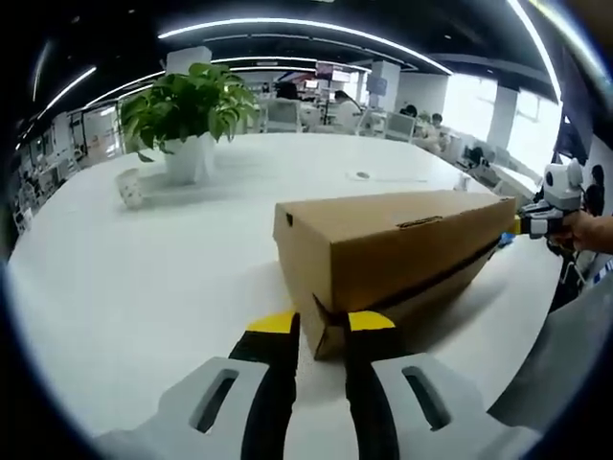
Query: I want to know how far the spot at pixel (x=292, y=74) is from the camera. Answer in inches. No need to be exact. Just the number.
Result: 205
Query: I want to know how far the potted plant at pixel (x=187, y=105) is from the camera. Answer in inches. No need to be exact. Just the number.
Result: 12
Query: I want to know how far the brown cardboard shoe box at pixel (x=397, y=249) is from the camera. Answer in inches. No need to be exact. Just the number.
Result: 4
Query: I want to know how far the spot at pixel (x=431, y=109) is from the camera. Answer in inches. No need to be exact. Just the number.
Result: 175
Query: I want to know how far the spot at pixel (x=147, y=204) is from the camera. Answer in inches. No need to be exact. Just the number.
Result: 14
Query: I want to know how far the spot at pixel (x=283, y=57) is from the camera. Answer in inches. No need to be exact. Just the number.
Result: 185
